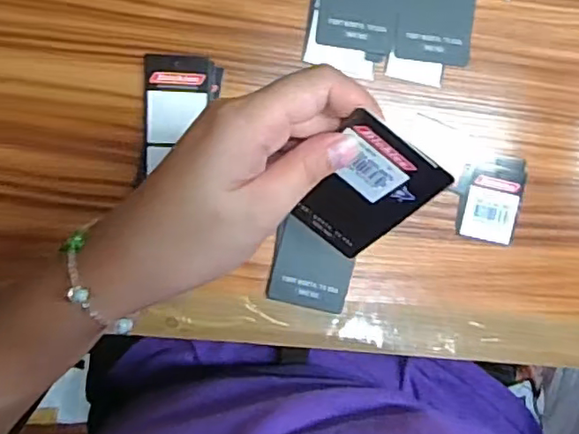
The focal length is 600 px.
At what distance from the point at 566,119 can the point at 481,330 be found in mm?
152

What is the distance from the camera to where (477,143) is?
1.279ft

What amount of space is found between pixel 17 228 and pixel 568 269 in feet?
1.163

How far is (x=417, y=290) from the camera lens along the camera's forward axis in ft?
1.296

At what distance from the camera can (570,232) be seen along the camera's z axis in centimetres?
40.0

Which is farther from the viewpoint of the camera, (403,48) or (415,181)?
(403,48)

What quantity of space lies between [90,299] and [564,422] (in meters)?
1.010

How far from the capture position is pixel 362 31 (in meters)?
0.371

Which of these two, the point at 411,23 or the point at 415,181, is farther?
the point at 411,23

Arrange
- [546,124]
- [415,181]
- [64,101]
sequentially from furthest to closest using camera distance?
[546,124]
[64,101]
[415,181]

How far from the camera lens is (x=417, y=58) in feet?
1.241

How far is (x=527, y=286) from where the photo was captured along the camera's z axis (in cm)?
40.0

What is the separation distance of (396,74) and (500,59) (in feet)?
0.231

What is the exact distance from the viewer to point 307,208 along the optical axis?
0.318 m

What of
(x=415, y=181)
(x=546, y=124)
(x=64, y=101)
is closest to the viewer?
(x=415, y=181)

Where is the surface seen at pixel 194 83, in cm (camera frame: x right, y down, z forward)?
(-5.7, -8.0, 36.2)

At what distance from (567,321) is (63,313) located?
0.323 m

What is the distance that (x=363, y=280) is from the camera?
1.273 ft

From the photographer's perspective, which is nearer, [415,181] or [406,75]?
[415,181]

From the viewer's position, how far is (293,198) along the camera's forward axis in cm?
24.4

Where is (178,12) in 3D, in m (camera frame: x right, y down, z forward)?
(-0.067, -0.123, 0.365)

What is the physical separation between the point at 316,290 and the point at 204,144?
7.00 inches

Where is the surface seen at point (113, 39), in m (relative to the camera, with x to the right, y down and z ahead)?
(-0.104, -0.105, 0.358)
